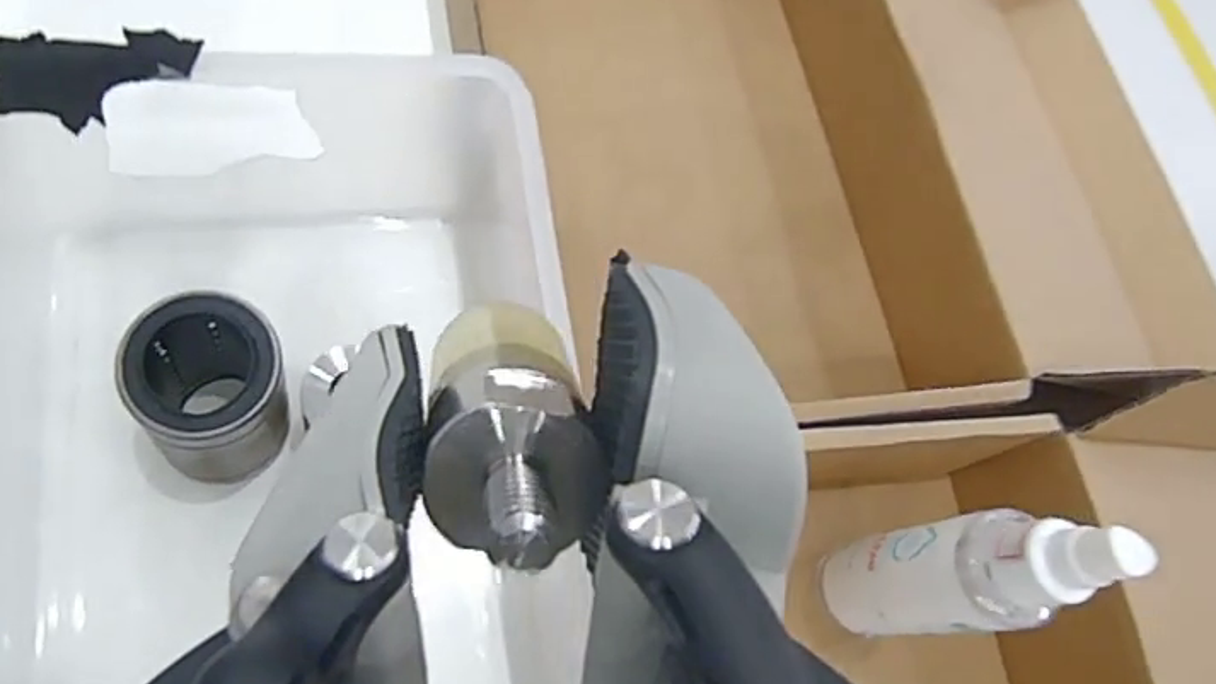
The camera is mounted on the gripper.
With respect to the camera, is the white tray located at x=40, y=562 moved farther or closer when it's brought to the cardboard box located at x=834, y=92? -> farther
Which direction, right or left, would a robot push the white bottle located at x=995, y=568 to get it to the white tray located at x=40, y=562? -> left
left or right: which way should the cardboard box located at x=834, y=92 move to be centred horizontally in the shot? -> left
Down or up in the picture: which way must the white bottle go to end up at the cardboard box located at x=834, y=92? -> up
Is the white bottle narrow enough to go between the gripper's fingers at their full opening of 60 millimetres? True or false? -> true
